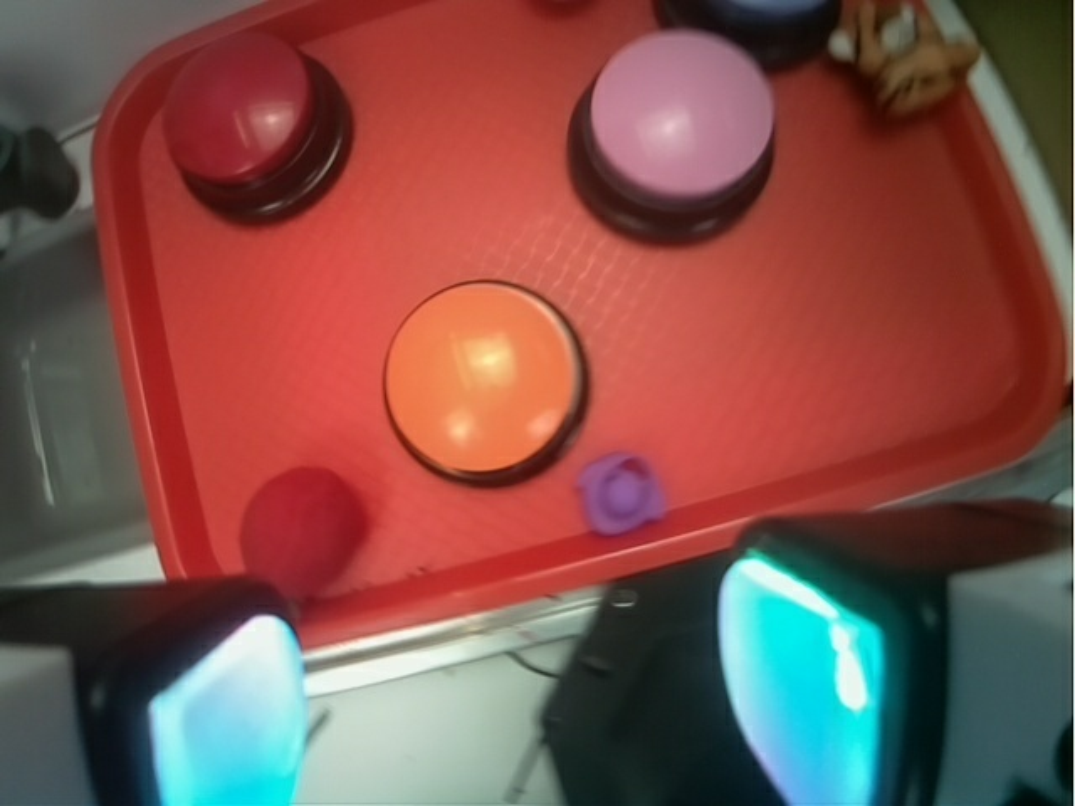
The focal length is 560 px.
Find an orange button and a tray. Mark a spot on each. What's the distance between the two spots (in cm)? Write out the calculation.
Orange button: at (487, 368), depth ≈ 21.2 cm
Tray: at (852, 351), depth ≈ 22.9 cm
Difference across the image ≈ 15.4 cm
Depth difference = 22.9 - 21.2 = 1.7 cm
Straight-line distance = sqrt(difference across the image^2 + depth difference^2) = sqrt(15.4^2 + 1.7^2) = 15.5 cm
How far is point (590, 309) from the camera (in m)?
0.243
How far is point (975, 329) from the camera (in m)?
0.224
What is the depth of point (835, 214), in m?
0.235
